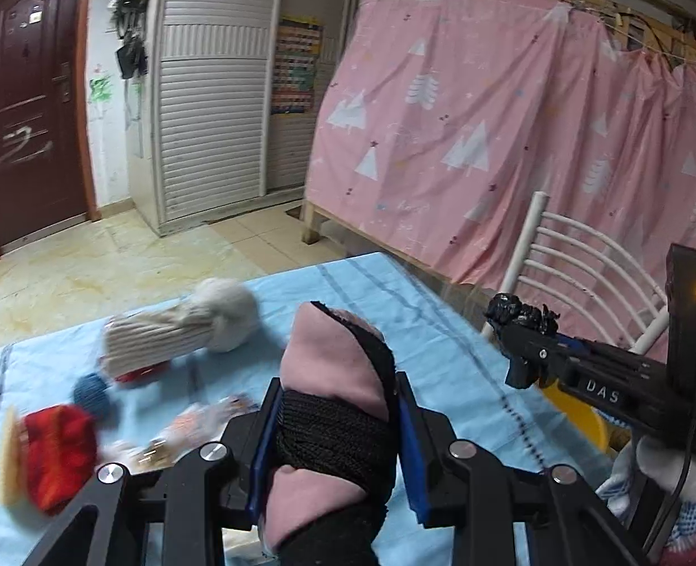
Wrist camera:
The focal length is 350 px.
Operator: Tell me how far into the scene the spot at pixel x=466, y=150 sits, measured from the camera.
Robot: Looks like 1.29 m.
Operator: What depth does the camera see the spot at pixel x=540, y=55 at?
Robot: It's roughly 0.97 m from the lens.
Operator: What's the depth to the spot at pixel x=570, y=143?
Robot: About 1.04 m from the camera.
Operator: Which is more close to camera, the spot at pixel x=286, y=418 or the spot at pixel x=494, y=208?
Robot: Pretty sure it's the spot at pixel x=286, y=418.
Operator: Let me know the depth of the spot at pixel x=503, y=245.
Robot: About 1.29 m.
